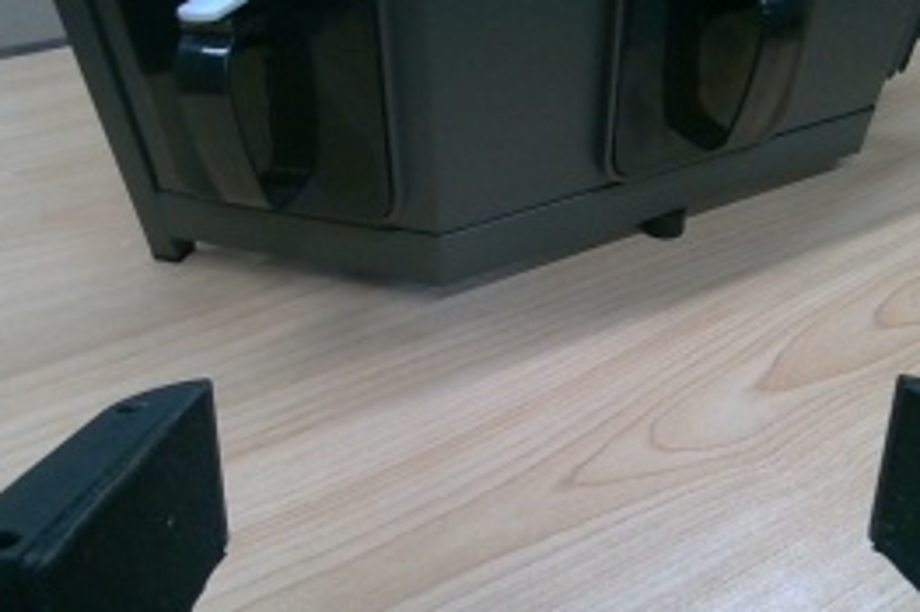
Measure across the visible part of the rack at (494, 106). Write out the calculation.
Physical size ≈ 26.2 cm
Edges: (99, 115), (872, 115)
Size in pixels = 872 - 99 = 773 px
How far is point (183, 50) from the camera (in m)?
0.170
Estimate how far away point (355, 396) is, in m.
0.203
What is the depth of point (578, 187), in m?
0.229
